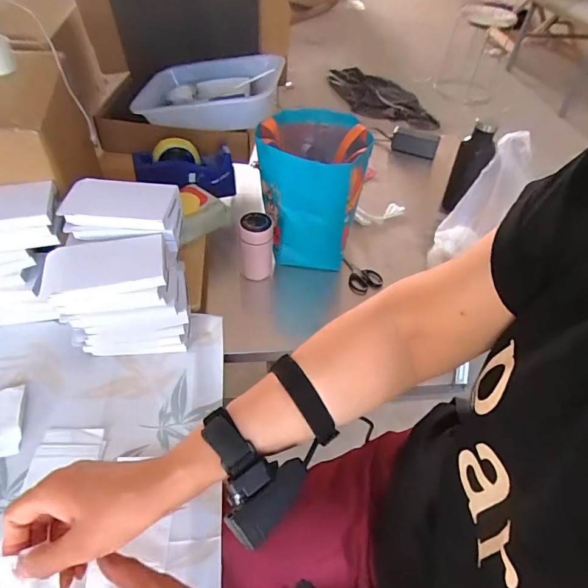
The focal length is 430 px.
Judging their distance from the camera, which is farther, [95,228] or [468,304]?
[95,228]

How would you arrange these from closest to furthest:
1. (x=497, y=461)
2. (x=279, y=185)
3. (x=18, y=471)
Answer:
(x=497, y=461)
(x=18, y=471)
(x=279, y=185)

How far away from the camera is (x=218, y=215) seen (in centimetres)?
86.0

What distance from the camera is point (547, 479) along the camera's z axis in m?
0.222

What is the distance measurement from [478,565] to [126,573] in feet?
0.863

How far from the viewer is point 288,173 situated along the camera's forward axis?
0.751 m

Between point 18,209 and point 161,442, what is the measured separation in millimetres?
416

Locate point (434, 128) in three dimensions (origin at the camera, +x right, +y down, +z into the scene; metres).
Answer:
(0.809, -0.953, 2.476)

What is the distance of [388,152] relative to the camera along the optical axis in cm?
126.9

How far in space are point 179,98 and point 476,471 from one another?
3.578 feet

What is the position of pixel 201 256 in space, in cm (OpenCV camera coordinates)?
(-18.2, -7.4, 84.9)

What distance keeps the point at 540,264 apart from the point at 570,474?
12.6 centimetres

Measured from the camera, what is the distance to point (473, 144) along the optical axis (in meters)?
0.984

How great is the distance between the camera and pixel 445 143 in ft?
4.097

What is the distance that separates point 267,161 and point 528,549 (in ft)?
2.257

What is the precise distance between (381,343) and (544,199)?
0.509ft

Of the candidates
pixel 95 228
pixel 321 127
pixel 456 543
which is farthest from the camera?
pixel 321 127

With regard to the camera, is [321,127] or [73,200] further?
[321,127]

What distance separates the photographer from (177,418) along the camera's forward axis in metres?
0.597

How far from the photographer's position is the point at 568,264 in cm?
25.7

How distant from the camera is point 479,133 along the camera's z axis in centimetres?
96.6

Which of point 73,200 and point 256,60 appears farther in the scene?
point 256,60

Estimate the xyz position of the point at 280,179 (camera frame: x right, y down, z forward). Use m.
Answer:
(-0.023, -0.205, 0.770)
